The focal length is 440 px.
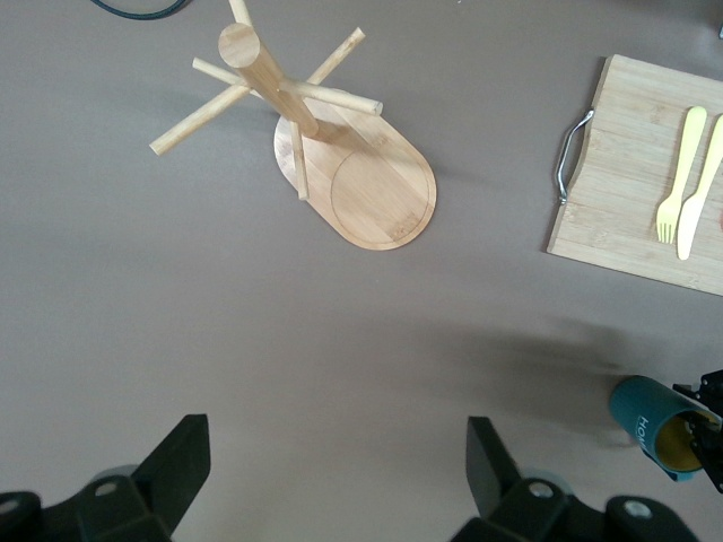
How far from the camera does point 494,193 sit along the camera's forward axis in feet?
1.78

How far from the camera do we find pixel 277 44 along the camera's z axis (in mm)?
517

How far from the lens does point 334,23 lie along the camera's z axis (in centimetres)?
51.2

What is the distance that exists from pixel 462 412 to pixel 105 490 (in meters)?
0.54

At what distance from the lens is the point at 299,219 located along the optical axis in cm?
55.0

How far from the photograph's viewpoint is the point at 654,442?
49.3 cm

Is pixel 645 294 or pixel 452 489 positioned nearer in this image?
pixel 645 294

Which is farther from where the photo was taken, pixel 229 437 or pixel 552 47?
pixel 229 437

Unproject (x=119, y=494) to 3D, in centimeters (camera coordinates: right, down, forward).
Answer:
(-5.8, 5.2, 10.3)

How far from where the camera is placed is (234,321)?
0.57 m

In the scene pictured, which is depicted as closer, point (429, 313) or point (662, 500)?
point (429, 313)

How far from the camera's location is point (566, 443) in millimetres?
600

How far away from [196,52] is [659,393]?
2.271 ft

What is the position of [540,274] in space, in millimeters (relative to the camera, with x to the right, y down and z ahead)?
(225, -1, 560)

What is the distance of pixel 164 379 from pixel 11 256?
249mm

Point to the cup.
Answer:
(663, 426)

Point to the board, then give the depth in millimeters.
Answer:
[609,197], 526 millimeters

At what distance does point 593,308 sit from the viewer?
567 mm

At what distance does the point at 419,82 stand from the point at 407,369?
36.1 cm
